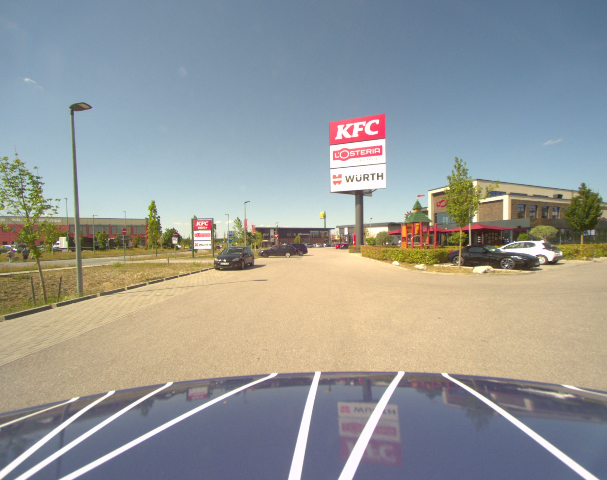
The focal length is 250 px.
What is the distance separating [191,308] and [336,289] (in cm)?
474

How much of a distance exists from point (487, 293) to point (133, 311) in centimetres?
1029

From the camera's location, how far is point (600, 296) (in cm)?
656

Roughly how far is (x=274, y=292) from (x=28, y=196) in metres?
11.0

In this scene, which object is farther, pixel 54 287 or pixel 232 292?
pixel 54 287

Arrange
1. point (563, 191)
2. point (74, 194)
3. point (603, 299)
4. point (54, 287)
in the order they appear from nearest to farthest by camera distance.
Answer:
point (603, 299) → point (74, 194) → point (54, 287) → point (563, 191)

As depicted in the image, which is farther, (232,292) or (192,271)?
(192,271)

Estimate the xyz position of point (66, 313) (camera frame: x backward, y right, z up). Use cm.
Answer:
(-686, -623, -195)

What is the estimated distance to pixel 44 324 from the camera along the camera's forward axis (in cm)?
594

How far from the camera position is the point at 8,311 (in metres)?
10.9

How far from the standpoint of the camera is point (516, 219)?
27.7 meters

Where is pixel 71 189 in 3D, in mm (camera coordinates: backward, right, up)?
(-8092, -7086, 1517)

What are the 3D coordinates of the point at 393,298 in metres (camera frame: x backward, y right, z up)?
(-7.23, 2.74, -1.76)

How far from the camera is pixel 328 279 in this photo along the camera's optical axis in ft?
37.1

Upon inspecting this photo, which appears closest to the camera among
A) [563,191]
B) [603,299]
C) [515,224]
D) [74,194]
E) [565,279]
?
[603,299]

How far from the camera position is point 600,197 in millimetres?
19244

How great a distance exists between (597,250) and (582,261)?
15.9 feet

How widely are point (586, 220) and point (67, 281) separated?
3684 centimetres

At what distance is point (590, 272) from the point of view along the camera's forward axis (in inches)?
443

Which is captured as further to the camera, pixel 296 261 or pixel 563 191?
pixel 563 191

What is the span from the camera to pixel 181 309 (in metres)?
6.75

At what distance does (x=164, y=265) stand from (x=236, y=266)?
25.9 feet

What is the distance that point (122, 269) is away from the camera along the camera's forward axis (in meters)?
17.3
